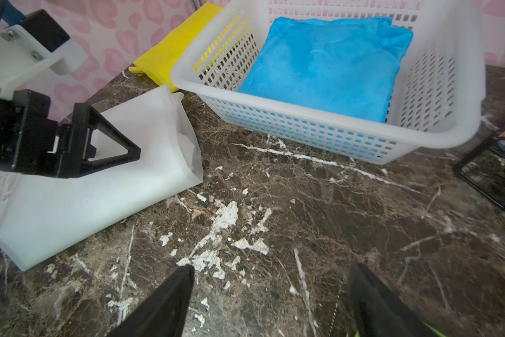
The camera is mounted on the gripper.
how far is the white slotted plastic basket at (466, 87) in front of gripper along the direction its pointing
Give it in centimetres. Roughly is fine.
13 cm
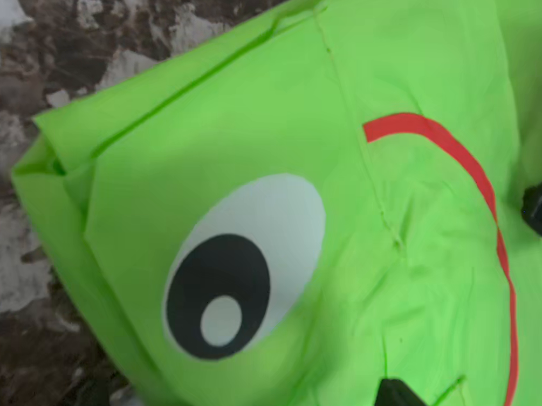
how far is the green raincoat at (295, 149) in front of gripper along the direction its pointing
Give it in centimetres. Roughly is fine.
4 cm
